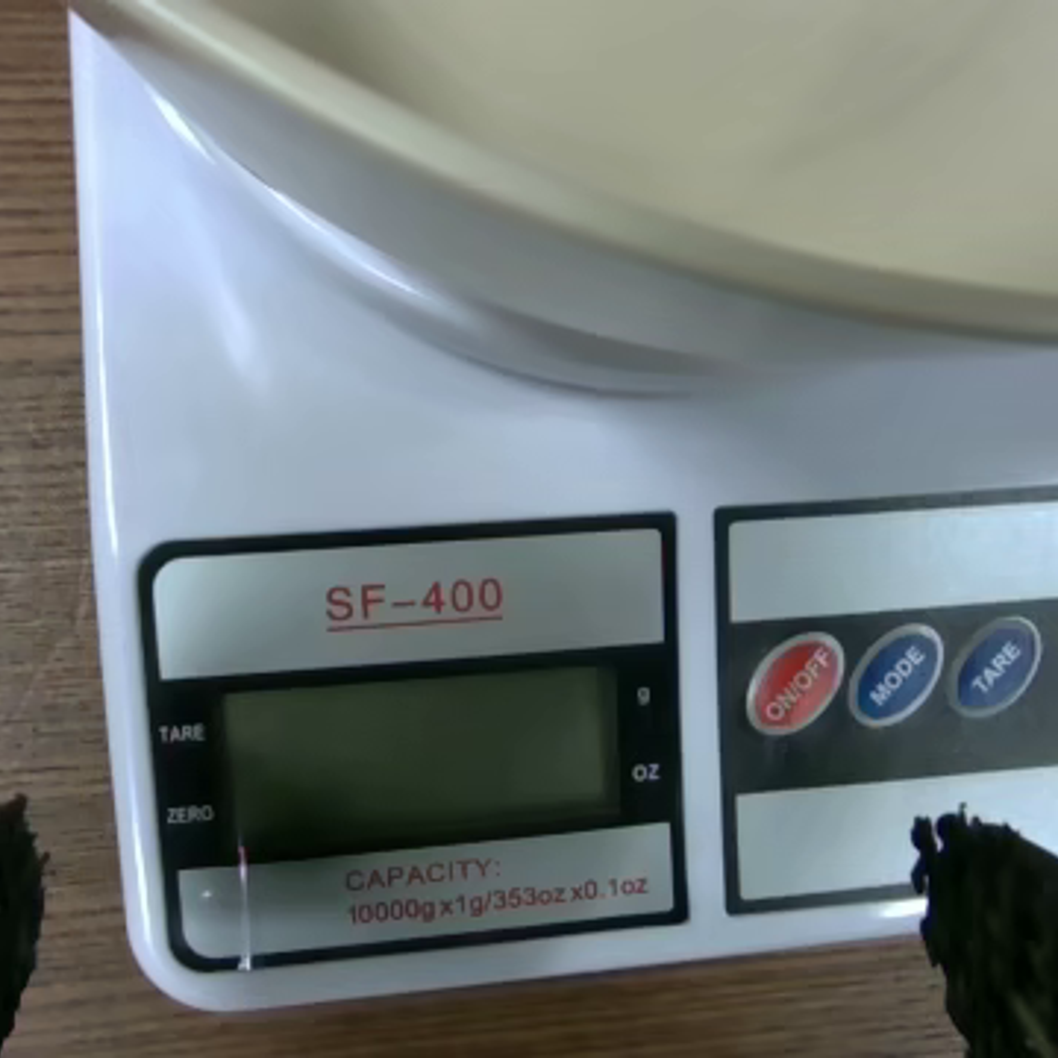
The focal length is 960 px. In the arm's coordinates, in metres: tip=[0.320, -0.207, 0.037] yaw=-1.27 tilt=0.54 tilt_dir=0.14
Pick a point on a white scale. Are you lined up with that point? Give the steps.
White scale: at (571, 650)
Spot straight below the gripper: (474, 809)
Gap right in the image ≈ 0.012 m
Gap up in the image ≈ 0.020 m
Image right, in the arm's axes = (cos(yaw), sin(yaw)) = (cos(-1.27), sin(-1.27)) = (0.296, -0.955)
Image up, in the arm's axes = (-sin(yaw), cos(yaw)) = (0.955, 0.296)
Move = gap right * image right + gap up * image up = 0.012 * (0.296, -0.955) + 0.020 * (0.955, 0.296) = (0.023, -0.006) m
Target = tip + move = (0.320, -0.207) + (0.023, -0.006) = (0.343, -0.213) m
Distance to move = sqrt(0.023^2 + (-0.006)^2) = 0.024 m
Lined up (within 0.02 m)? 0.024 >= 0.02, so no
